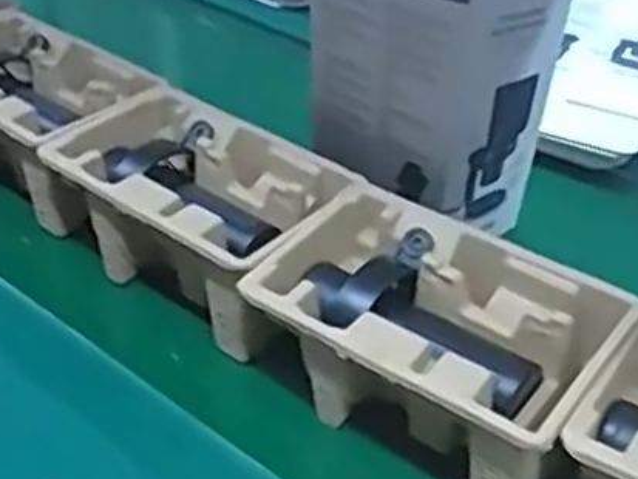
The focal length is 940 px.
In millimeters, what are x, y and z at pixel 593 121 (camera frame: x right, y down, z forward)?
(276, -118, 946)

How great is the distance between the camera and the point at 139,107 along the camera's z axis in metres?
0.80

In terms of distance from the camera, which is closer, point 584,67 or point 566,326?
point 566,326

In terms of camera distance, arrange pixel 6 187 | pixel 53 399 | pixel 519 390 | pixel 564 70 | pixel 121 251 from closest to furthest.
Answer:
pixel 519 390
pixel 53 399
pixel 121 251
pixel 6 187
pixel 564 70

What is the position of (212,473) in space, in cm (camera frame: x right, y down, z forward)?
(-6.9, 15.1, 60.2)

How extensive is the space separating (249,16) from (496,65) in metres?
0.84

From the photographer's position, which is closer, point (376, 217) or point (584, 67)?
point (376, 217)

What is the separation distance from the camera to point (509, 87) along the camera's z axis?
2.445ft

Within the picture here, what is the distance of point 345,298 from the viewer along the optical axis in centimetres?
61.8

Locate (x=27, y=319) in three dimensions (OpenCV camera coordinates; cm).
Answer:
(-22.5, 6.1, 72.0)

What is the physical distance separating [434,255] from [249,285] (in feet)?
0.42

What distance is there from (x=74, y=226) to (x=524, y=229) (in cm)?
43.5

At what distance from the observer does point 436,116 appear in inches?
29.12

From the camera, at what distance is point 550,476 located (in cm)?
61.3

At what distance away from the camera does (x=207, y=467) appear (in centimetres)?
60.6

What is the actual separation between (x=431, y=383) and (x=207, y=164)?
29.5 centimetres

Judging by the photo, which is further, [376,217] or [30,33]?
[30,33]

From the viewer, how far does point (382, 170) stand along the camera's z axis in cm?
79.7

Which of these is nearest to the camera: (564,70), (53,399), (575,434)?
(575,434)

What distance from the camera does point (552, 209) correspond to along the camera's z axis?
92.9 cm

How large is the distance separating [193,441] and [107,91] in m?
0.36

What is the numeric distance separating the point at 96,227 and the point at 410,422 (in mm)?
295

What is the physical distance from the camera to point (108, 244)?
76.3cm
